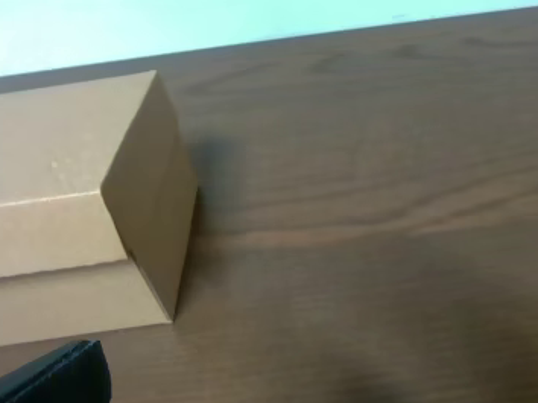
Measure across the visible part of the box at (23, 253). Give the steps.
Real size ≈ 15.6 cm
Edge pixels: (2, 95), (35, 339)
Size in pixels = √((35 - 2)² + (339 - 95)²) = 246 px
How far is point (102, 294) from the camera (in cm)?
27.1
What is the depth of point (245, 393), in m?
0.257
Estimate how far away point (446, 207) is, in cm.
34.7
